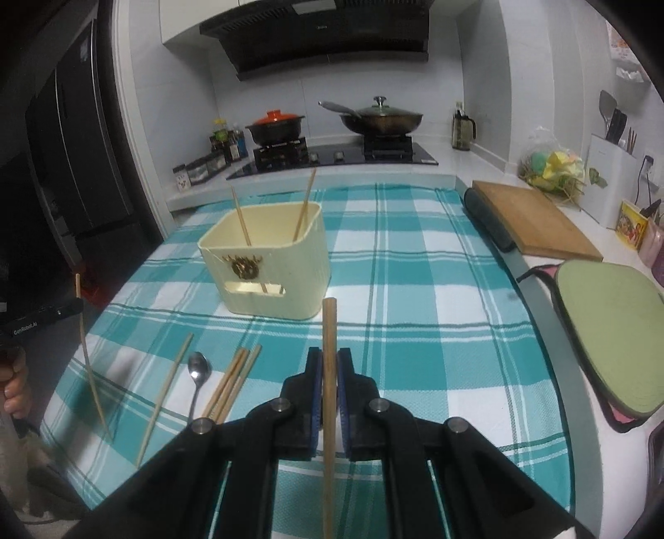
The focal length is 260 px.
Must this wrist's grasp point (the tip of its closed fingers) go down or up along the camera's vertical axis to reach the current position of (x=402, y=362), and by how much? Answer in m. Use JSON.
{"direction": "down", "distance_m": 0.053}

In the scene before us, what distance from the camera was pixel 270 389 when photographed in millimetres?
280

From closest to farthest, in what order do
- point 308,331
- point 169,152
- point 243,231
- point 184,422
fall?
point 184,422
point 308,331
point 243,231
point 169,152

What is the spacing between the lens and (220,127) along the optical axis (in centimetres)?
103.9

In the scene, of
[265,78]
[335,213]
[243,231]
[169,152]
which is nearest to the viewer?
[243,231]

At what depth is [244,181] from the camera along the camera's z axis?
2.530 ft

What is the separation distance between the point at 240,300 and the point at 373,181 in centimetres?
53.2

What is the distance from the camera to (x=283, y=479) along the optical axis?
196mm

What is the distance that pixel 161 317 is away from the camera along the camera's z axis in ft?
1.300

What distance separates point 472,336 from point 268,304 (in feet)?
0.925

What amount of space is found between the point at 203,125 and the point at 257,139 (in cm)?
37.9

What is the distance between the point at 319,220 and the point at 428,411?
0.903ft

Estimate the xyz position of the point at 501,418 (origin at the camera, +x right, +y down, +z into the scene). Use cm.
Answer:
(19.0, 14.4, 20.2)

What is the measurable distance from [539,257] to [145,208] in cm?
116.0

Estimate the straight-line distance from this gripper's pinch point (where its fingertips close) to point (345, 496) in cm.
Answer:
16.7

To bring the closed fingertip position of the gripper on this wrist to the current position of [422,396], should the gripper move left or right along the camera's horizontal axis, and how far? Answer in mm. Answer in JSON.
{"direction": "right", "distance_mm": 103}

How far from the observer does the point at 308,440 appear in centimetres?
6.3

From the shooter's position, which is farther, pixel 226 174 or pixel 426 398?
pixel 226 174

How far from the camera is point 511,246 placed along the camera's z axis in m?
0.342

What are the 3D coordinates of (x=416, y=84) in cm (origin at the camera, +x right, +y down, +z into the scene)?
(41.1, -94.1, 85.5)

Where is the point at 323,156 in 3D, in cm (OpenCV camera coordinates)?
(-1.7, -49.3, 87.5)

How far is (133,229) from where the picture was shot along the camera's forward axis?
0.846m

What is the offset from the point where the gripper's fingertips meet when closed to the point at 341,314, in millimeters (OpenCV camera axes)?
(19, 2, 228)

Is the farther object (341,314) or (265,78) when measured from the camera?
(265,78)

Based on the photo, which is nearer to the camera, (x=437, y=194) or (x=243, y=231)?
(x=243, y=231)

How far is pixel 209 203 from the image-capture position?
2.637 feet

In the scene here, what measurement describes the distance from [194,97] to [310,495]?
1408 mm
